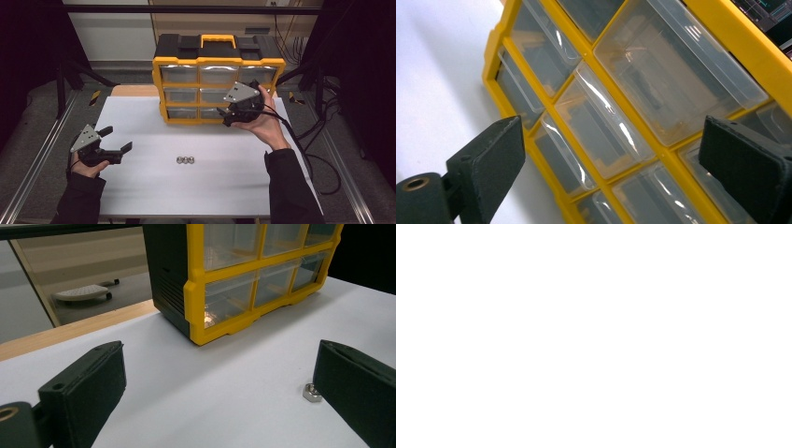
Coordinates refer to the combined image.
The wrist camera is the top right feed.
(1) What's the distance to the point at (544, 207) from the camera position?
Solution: 300 millimetres from the camera.
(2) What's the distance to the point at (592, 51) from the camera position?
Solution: 198 millimetres from the camera.
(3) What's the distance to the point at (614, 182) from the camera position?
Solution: 232 millimetres from the camera.
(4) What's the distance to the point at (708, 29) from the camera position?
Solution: 134 millimetres from the camera.
